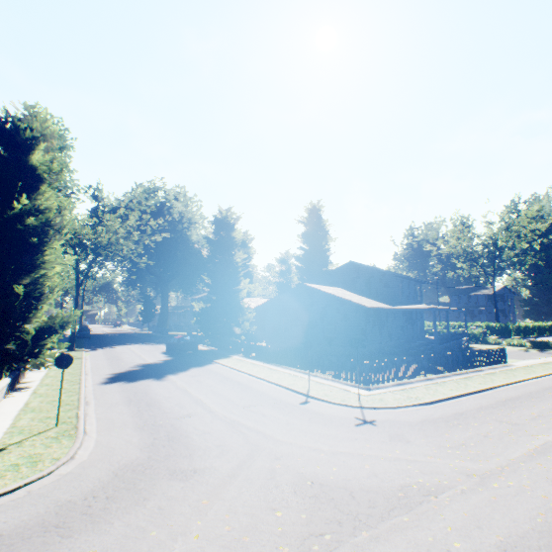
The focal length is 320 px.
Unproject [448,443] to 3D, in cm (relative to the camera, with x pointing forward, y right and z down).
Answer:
(932, 508, 490)

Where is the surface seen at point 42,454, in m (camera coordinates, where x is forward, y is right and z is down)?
(8.86, -6.13, 4.68)

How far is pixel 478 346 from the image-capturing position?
122ft

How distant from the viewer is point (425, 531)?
5643mm

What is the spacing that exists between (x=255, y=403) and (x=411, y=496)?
8.12 meters

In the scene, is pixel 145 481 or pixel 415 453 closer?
pixel 145 481

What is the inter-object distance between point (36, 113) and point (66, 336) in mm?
46094

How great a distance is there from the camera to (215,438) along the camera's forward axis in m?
9.97

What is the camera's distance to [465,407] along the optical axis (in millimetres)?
13014

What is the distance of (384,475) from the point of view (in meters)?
7.58

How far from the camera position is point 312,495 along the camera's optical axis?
684 cm

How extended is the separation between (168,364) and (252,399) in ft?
41.2

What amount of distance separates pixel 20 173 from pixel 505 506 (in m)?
24.1

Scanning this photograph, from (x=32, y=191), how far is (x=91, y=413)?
46.1ft

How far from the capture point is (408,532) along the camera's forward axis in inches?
222

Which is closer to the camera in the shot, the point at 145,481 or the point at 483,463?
the point at 145,481

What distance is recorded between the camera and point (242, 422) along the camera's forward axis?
11.4 m

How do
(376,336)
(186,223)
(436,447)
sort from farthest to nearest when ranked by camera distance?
(186,223)
(376,336)
(436,447)

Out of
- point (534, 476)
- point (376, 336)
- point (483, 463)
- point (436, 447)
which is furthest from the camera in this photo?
point (376, 336)

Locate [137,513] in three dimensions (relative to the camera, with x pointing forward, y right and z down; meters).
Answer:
(6.34, -2.60, 4.48)

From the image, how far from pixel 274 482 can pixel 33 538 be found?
4.38 meters

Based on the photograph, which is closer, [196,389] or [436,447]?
[436,447]

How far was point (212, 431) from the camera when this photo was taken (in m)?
10.6
